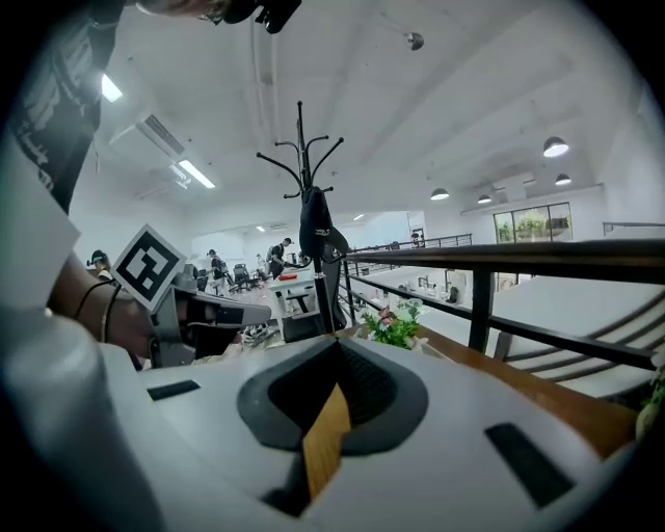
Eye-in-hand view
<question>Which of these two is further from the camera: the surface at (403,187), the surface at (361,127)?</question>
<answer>the surface at (403,187)</answer>
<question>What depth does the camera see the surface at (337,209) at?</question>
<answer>404 cm</answer>
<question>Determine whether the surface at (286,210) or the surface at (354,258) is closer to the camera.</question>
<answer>the surface at (354,258)</answer>
